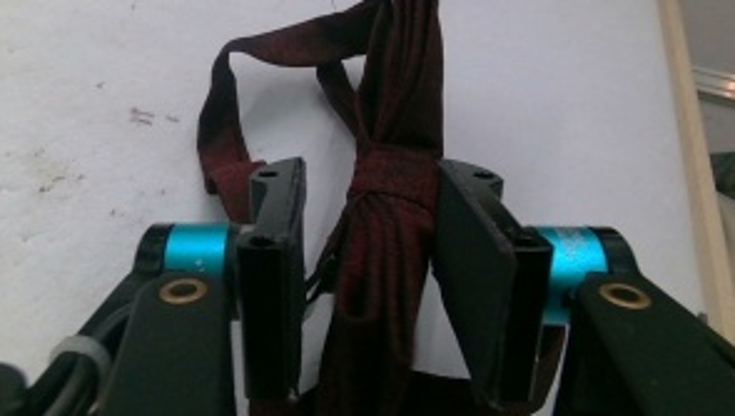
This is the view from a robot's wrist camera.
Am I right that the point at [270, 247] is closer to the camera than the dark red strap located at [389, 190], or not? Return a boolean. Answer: true
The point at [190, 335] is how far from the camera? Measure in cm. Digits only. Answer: 6.0
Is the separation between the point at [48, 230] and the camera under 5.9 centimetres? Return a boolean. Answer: false
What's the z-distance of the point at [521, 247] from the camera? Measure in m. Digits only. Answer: 0.075
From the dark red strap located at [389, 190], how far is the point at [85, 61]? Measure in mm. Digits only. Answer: 126
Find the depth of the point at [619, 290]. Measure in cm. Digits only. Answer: 7.4
